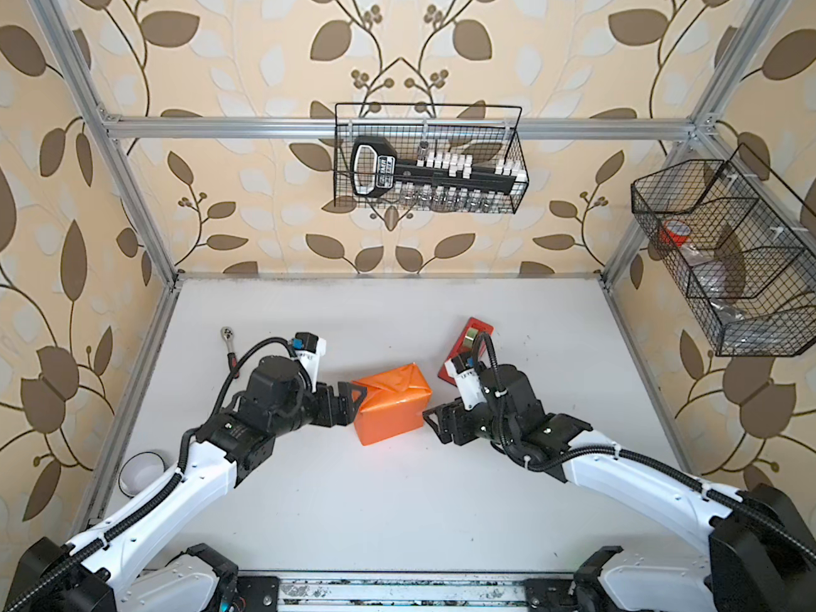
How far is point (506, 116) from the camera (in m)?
0.919
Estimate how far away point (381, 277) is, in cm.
126.2
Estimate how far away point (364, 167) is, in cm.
87.9
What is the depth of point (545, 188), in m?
1.056
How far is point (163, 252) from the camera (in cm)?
120.3
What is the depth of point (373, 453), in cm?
92.2
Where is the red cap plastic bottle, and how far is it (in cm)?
(713, 273), 80.3 cm
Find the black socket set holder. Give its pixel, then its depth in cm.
(375, 167), 85.2 cm
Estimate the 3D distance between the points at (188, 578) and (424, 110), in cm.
89.3
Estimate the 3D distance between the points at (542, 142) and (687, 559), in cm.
78.7
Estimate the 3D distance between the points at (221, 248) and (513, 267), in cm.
77.4
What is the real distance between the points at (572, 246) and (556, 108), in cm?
39.4
